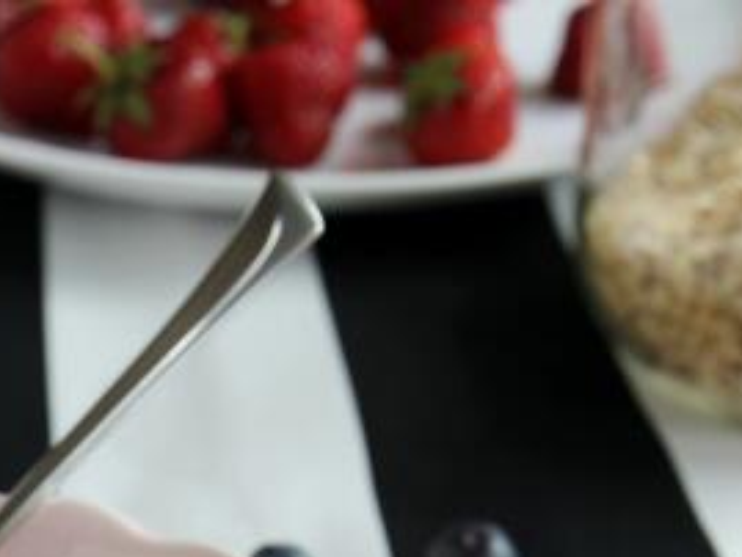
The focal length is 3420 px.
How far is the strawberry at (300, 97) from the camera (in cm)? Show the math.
Edges: (292, 41), (292, 169)
Real size ≈ 2.6 cm
Size in pixels = 169 − 41 = 128 px
Distance = focal length × real size / size in pixels = 3420 × 2.6 / 128 = 69.5 cm
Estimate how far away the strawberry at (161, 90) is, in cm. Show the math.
Edges: (188, 19), (188, 160)
Real size ≈ 2.9 cm
Size in pixels = 160 − 19 = 141 px
Distance = focal length × real size / size in pixels = 3420 × 2.9 / 141 = 70.3 cm
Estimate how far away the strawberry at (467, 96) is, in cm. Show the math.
Edges: (465, 26), (464, 165)
Real size ≈ 2.9 cm
Size in pixels = √((465 − 464)² + (165 − 26)²) = 139 px
Distance = focal length × real size / size in pixels = 3420 × 2.9 / 139 = 71.4 cm
